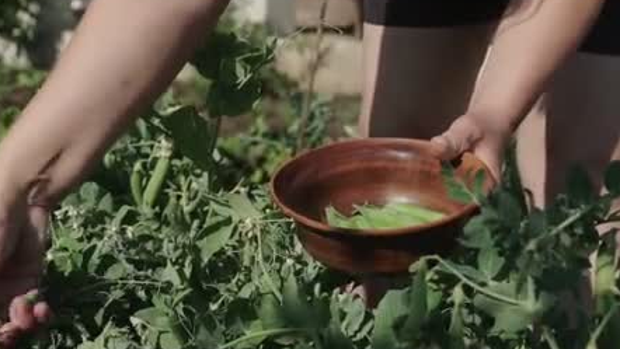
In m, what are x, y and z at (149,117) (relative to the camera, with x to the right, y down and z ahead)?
(-0.20, -0.07, 1.76)

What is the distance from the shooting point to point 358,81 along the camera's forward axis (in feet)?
15.5

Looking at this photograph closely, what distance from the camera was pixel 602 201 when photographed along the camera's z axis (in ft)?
3.29

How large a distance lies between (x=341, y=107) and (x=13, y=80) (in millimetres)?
1011

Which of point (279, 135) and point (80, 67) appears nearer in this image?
point (80, 67)

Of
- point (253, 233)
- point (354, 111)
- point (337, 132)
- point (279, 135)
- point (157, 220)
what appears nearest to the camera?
point (253, 233)

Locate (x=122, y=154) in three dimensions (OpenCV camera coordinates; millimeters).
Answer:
(-268, -28, 1982)

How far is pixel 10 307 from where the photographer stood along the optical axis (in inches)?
45.2

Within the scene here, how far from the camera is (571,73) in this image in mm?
1764

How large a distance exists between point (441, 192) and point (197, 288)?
261 mm

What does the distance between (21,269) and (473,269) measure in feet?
1.35

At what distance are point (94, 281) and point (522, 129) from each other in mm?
771

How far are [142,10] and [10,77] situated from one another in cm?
289

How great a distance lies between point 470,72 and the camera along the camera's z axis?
1871 millimetres

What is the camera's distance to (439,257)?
114 centimetres

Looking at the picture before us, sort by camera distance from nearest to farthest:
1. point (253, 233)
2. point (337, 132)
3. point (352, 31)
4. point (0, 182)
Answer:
point (0, 182) < point (253, 233) < point (337, 132) < point (352, 31)

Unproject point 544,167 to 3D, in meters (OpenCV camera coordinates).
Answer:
(0.31, -0.01, 1.82)

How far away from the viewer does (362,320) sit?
1.22 m

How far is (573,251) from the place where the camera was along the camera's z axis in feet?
3.17

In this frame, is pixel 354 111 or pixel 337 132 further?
pixel 354 111

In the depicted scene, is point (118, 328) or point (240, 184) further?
point (240, 184)

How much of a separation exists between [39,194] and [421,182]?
38cm

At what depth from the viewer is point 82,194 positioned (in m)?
1.76
